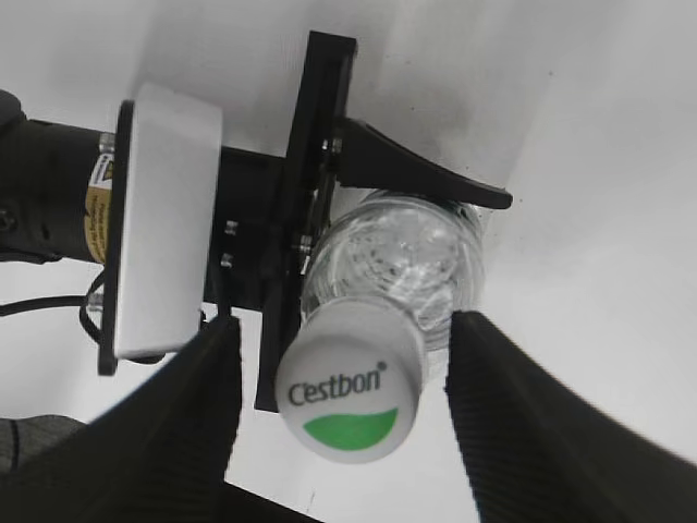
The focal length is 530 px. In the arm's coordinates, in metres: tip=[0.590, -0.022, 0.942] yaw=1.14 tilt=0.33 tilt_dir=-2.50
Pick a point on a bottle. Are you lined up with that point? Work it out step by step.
Bottle: at (398, 256)
Going straight down, the gripper lands at: (345, 353)
Gap right in the image ≈ 0.002 m
Gap up in the image ≈ 0.006 m
Image right, in the arm's axes = (cos(yaw), sin(yaw)) = (cos(1.14), sin(1.14)) = (0.418, 0.909)
Image up, in the arm's axes = (-sin(yaw), cos(yaw)) = (-0.909, 0.418)
Move = gap right × image right + gap up × image up = 0.002 × (0.418, 0.909) + 0.006 × (-0.909, 0.418) = (-0.005, 0.004) m
New position = tip + move = (0.590, -0.022) + (-0.005, 0.004) = (0.585, -0.018) m
Distance to move = √((-0.005)² + 0.004²) = 0.006 m
Lined up (within 0.02 m)? 0.006 < 0.02, so yes
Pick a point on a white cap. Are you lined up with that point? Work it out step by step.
White cap: at (350, 381)
Going straight down, the gripper lands at: (345, 353)
Gap right in the image ≈ 0.003 m
Gap up in the image ≈ -0.002 m
Image right, in the arm's axes = (cos(yaw), sin(yaw)) = (cos(1.14), sin(1.14)) = (0.418, 0.909)
Image up, in the arm's axes = (-sin(yaw), cos(yaw)) = (-0.909, 0.418)
Move = gap right × image right + gap up × image up = 0.003 × (0.418, 0.909) + (-0.002) × (-0.909, 0.418) = (0.003, 0.002) m
New position = tip + move = (0.590, -0.022) + (0.003, 0.002) = (0.593, -0.020) m
Distance to move = √(0.003² + 0.002²) = 0.004 m
Lined up (within 0.02 m)? 0.004 < 0.02, so yes
